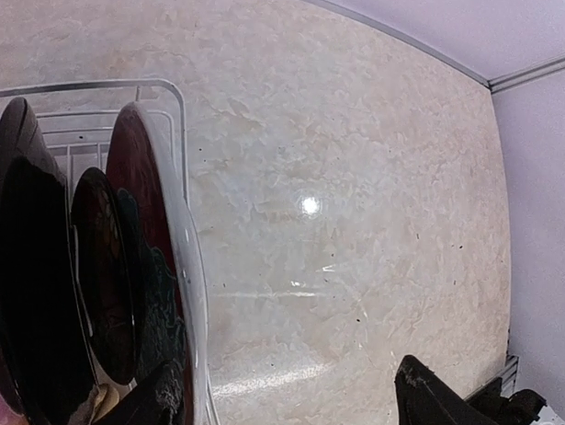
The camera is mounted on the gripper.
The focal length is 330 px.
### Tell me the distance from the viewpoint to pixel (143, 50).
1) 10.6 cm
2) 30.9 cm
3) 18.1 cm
2

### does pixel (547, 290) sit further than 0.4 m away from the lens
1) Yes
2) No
1

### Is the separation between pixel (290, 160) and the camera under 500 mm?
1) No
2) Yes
2

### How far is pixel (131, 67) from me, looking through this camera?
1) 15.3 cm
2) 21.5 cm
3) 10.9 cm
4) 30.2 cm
4

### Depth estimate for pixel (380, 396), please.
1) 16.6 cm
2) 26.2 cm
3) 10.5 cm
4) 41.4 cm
4

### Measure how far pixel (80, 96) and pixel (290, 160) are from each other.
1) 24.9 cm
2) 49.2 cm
1

